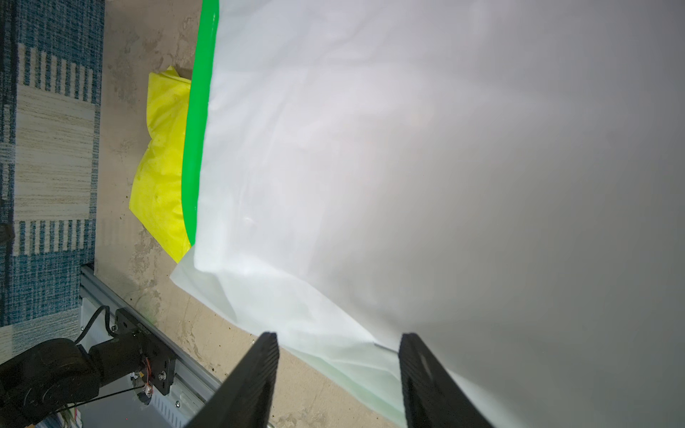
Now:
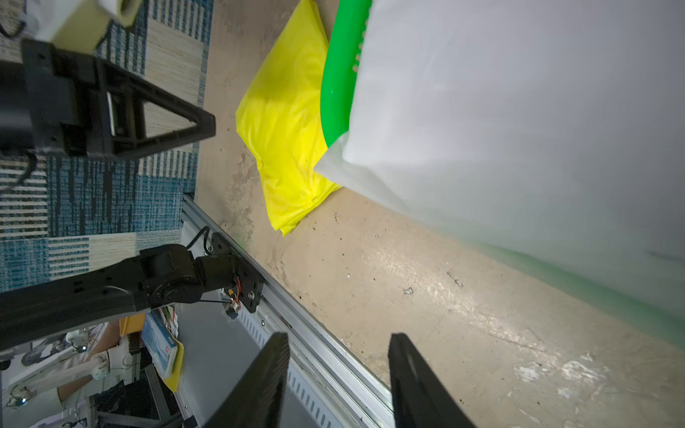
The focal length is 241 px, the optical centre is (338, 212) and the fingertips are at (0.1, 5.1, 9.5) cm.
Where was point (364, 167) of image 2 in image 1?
[210, 273]
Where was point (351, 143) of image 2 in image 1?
[198, 255]
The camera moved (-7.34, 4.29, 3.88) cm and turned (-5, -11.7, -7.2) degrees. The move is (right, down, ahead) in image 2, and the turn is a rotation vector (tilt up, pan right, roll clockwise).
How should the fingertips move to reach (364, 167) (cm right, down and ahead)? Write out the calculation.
In image 1: (210, 273)
Lens distortion: small
Corrected for the turn = (210, 273) rotated by (5, 11.7, 7.2) degrees = (264, 235)
Parallax in x = 264 - 364 = -100 px
Pixels from centre = 264 - 338 = -74 px
Depth = (focal length * move right - pixels from centre * move ahead) / parallax = (241 * (-7.34) - (-74) * 3.88) / (-100) = (-1768.94 - (-287.12)) / (-100) = -1481.82 / (-100) = 14.8 cm
Right of the camera ≈ 1.6 cm
Down from the camera ≈ -2.6 cm
From the fingertips = (right, down, depth) - fingertips = (1.6, -2.6, 14.8) - (0.1, 5.1, 9.5) = (1.5, -7.7, 5.3) cm
If I closed now, would that point be between the fingertips? no
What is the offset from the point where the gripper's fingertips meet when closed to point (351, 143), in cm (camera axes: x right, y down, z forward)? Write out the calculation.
In image 1: (198, 255)
Lens distortion: small
Corrected for the turn = (198, 255) rotated by (5, 11.7, 7.2) degrees = (256, 218)
Parallax in x = 256 - 351 = -95 px
Pixels from centre = 256 - 338 = -82 px
Depth = (focal length * move right - pixels from centre * move ahead) / parallax = (241 * (-7.34) - (-82) * 3.88) / (-95) = (-1768.94 - (-318.16)) / (-95) = -1450.78 / (-95) = 15.3 cm
Right of the camera ≈ 0.8 cm
Down from the camera ≈ -4.1 cm
From the fingertips = (right, down, depth) - fingertips = (0.8, -4.1, 15.3) - (0.1, 5.1, 9.5) = (0.7, -9.2, 5.8) cm
If I closed now, would that point be between the fingertips? no
